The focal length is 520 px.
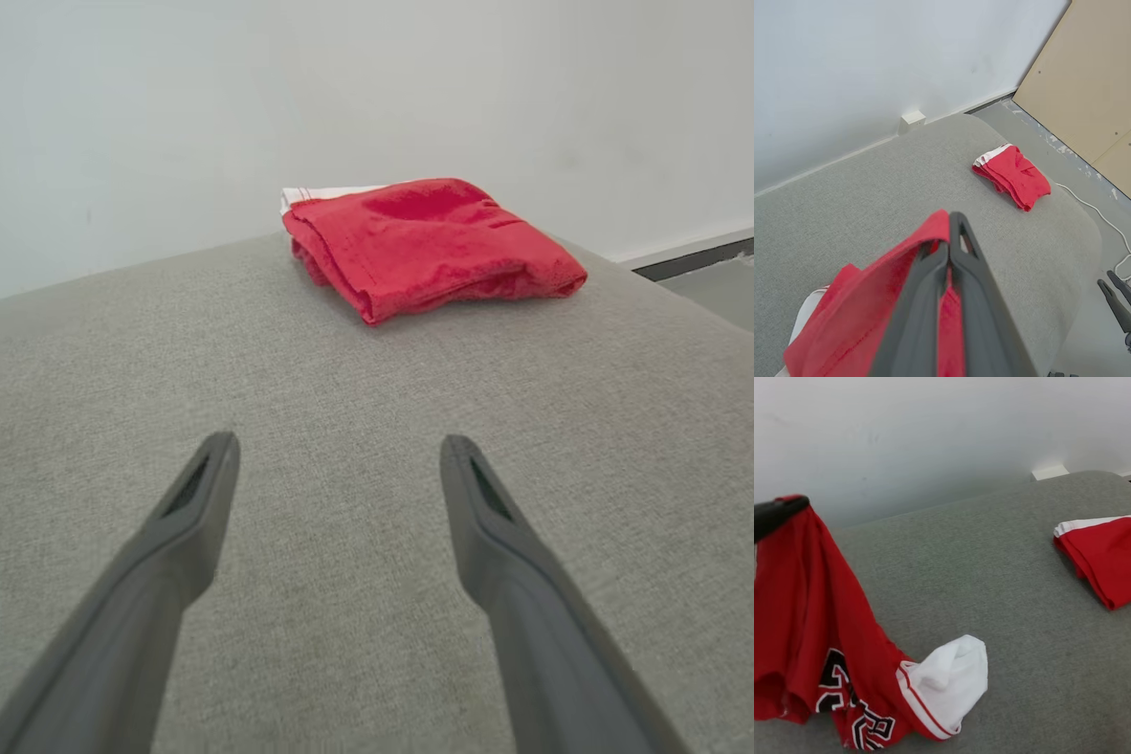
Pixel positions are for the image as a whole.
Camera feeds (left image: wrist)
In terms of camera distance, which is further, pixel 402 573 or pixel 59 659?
pixel 402 573

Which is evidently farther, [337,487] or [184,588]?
[337,487]

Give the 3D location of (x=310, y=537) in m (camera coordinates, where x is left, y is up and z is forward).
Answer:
(0.025, -0.061, 0.194)

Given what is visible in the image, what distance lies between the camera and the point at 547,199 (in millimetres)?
887

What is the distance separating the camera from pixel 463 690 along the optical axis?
154 millimetres

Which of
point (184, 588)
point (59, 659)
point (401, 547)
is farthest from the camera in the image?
point (401, 547)

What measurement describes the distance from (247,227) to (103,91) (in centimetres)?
23.5

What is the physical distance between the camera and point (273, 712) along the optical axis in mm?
152

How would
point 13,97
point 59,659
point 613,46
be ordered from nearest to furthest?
1. point 59,659
2. point 13,97
3. point 613,46

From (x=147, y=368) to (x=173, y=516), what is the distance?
21.6 centimetres

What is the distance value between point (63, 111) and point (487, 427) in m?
0.635

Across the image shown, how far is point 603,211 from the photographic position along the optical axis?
0.950 metres

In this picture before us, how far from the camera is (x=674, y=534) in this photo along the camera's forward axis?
19.1 centimetres

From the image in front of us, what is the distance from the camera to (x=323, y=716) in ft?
0.492

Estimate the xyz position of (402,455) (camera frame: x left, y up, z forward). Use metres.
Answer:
(-0.011, -0.034, 0.222)

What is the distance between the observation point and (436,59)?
0.697 m

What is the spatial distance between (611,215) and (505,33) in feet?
1.295

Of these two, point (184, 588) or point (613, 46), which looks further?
point (613, 46)

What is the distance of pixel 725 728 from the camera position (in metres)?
0.145

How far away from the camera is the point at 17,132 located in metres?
0.567

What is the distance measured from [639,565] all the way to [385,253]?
19.8 cm

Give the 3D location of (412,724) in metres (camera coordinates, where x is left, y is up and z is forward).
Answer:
(-0.010, -0.100, 0.148)

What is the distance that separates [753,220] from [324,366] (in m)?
1.192
